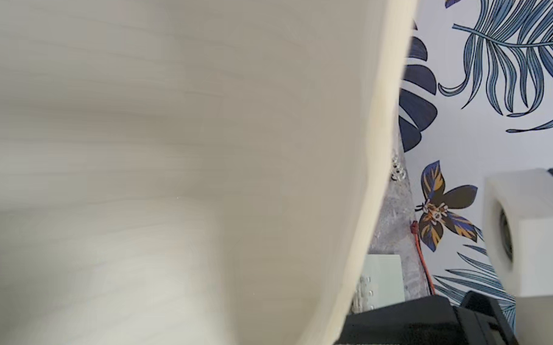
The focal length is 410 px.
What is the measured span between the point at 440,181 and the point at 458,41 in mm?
204

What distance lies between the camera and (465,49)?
0.585m

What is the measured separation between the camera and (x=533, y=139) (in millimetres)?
561

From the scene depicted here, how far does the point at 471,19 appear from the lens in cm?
57.3

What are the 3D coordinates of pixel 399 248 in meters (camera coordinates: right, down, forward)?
(0.144, 0.081, 0.466)

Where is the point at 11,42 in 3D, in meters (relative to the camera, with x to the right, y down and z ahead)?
(-0.064, -0.030, 0.105)

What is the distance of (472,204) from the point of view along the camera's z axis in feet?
2.028

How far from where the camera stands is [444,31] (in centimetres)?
59.5

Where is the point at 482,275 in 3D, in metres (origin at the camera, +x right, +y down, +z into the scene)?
(0.328, 0.153, 0.630)

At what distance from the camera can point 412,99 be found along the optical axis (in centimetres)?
63.4

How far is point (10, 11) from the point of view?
105 millimetres

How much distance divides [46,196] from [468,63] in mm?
610

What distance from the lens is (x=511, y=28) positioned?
55.1 centimetres

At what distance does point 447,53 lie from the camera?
1.960ft
